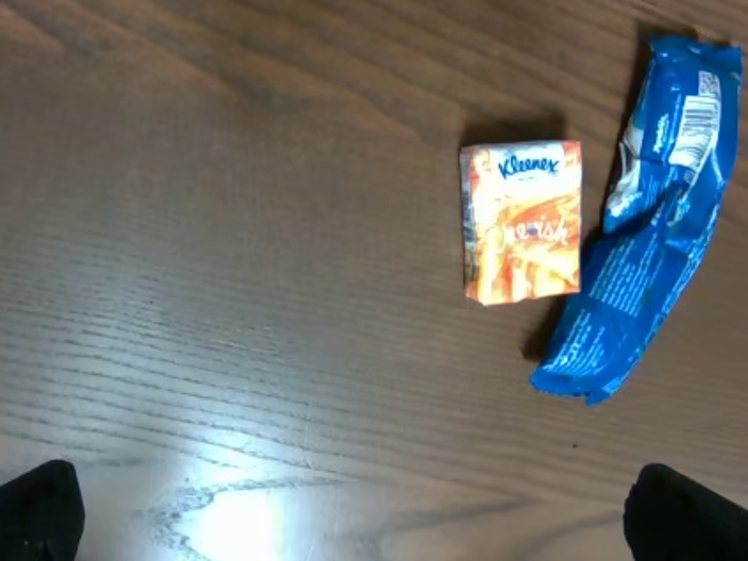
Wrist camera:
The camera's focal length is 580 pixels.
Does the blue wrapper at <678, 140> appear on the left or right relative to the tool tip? Right.
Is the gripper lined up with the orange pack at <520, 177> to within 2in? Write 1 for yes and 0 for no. 0
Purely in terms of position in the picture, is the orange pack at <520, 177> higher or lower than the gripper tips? Higher.
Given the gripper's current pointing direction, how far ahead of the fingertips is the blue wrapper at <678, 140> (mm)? 203mm.
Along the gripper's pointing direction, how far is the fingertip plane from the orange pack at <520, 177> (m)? 0.185m.
